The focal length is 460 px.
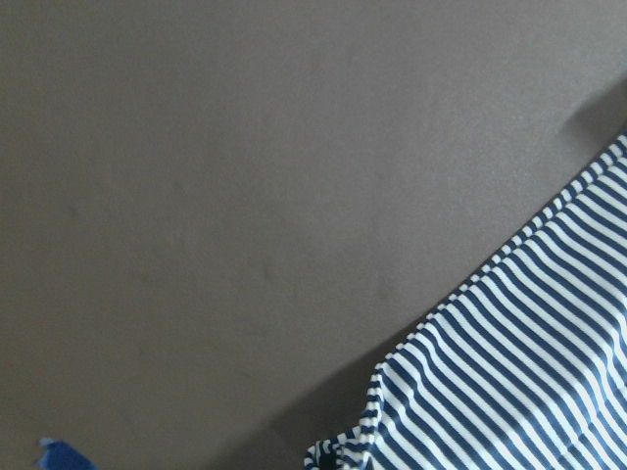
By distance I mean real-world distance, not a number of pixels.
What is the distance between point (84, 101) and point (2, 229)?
4.9 cm

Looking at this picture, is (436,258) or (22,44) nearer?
(22,44)

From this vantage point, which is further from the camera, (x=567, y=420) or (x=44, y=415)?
(x=567, y=420)

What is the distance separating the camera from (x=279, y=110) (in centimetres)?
16.6

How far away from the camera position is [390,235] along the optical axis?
17.5cm

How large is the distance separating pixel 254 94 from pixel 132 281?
0.078 meters

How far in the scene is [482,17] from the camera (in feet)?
0.604

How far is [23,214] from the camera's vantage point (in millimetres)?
147

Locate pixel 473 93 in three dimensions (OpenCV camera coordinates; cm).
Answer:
(6.4, -5.8, 18.4)

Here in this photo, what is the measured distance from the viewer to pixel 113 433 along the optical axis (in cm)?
15.3

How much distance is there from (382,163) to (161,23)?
93 mm

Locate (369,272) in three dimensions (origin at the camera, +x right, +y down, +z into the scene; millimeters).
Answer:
(21, 13, 174)

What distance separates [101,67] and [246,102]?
4.9 cm

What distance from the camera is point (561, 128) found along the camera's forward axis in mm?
193

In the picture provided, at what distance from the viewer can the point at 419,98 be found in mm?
178

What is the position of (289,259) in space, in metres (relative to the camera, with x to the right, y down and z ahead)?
(-0.009, 0.008, 0.167)

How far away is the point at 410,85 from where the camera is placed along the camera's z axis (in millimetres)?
177

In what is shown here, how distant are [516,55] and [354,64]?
71 millimetres

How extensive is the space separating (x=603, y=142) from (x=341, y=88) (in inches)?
4.74

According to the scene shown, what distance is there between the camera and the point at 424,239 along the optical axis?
0.586 feet
